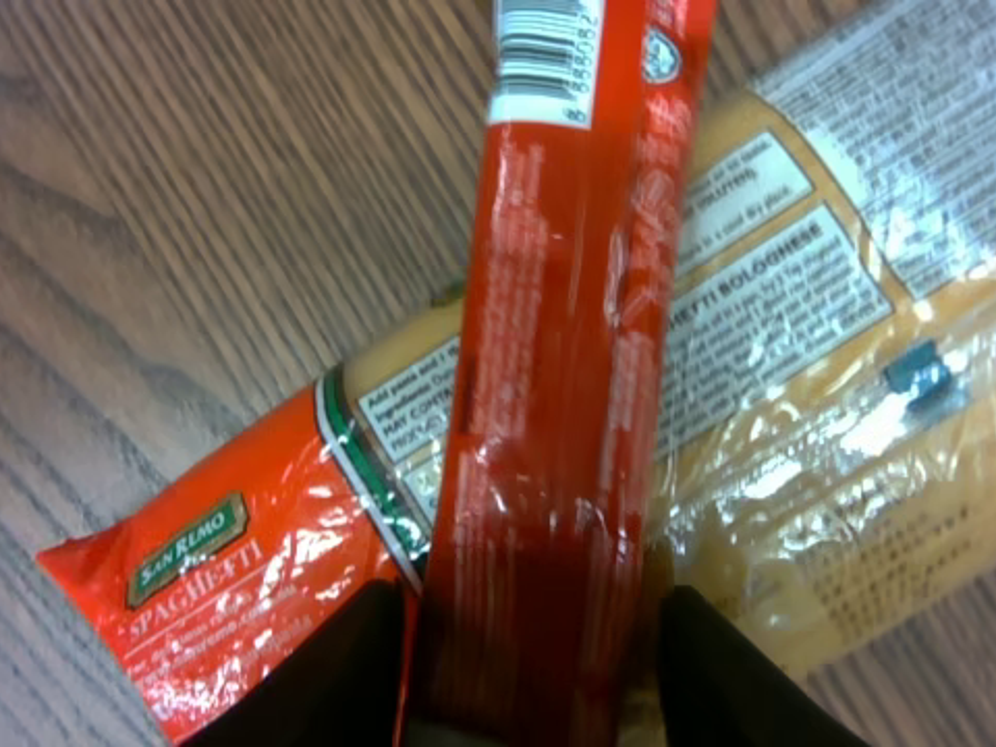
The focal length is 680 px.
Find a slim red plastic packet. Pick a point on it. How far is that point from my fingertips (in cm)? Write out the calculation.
Where the fingertips would meet: at (533, 618), depth ≈ 9.5 cm
Slim red plastic packet: at (526, 623), depth ≈ 8.5 cm
Ahead = object depth − fingertip depth = 8.5 − 9.5 = -1.0 cm
Right of the fingertips ≈ -0.1 cm
Down from the fingertips ≈ -0.3 cm
Total distance = √(ahead² + right² + down²) = √((-1.0)² + (-0.1)² + (-0.3)²) = 1.0 cm
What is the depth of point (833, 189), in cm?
9.3
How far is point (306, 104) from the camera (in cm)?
13.0
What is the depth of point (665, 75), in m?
0.089
